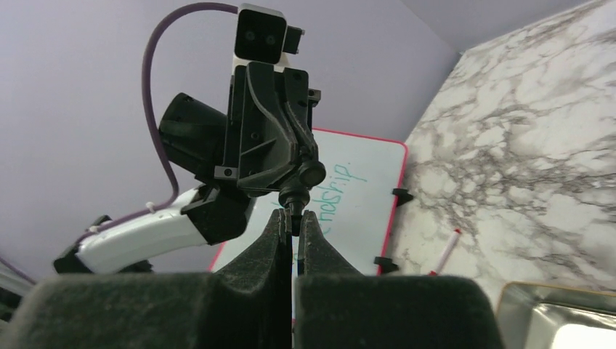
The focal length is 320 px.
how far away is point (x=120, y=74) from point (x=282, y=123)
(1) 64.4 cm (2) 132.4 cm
(1) 64.4 cm
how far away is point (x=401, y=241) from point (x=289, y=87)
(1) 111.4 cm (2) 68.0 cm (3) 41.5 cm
(3) 41.5 cm
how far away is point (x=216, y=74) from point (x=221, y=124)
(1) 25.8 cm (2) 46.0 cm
(2) 46.0 cm
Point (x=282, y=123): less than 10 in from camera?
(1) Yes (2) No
(1) Yes
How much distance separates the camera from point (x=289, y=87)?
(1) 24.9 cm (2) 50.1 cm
(1) 24.9 cm
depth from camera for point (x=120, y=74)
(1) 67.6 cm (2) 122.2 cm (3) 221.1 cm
(1) 67.6 cm
